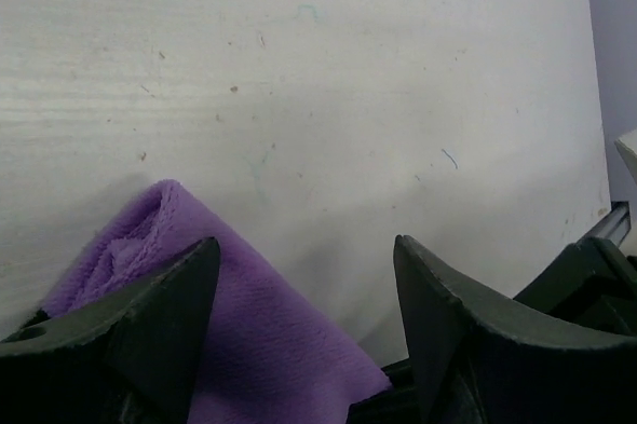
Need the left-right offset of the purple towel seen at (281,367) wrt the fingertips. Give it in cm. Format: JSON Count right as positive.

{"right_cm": -1.0}

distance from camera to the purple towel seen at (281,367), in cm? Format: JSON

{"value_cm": 15.2}

